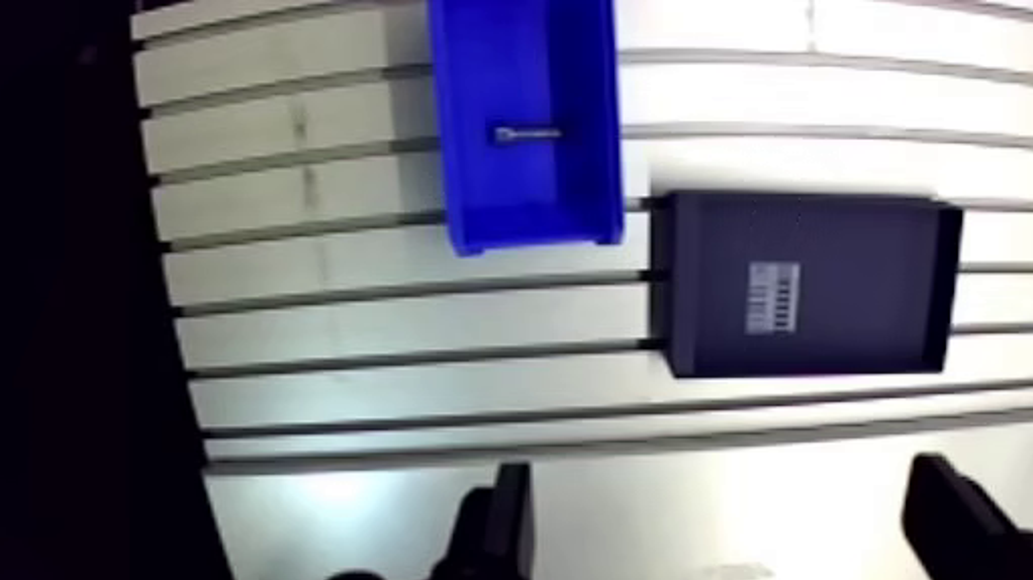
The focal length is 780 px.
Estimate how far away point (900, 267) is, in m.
0.53
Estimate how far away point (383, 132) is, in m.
0.48
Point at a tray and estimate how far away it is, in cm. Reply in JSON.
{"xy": [878, 283], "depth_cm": 53.2}
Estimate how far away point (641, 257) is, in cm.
52.3
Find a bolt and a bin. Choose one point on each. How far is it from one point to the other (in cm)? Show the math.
Bolt: at (528, 134), depth ≈ 47.5 cm
Bin: at (530, 211), depth ≈ 49.6 cm
Gap across the image ≈ 4.6 cm
Depth gap = 49.6 − 47.5 = 2.1 cm
Total distance = √(gap across the image² + depth gap²) = √(4.6² + 2.1²) = 5.1 cm
